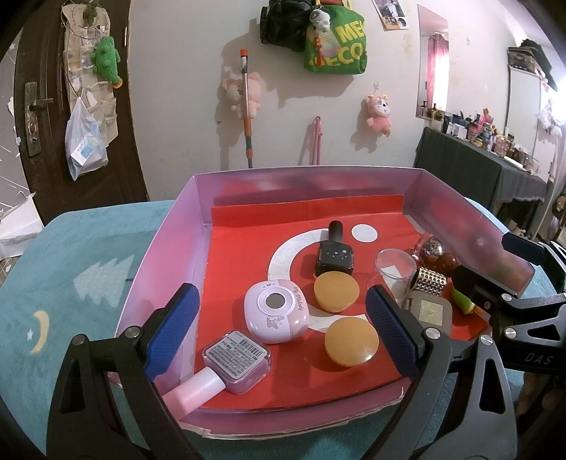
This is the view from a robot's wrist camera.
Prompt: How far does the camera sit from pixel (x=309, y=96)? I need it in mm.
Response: About 1014 mm.

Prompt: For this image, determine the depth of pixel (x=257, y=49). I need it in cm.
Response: About 83.8 cm.

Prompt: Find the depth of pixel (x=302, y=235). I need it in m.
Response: About 0.245 m.

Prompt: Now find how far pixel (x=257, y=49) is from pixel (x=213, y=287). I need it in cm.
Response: About 115.4 cm.

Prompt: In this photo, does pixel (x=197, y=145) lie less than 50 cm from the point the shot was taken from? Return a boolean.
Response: False

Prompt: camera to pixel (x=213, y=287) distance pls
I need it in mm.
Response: About 185 mm.

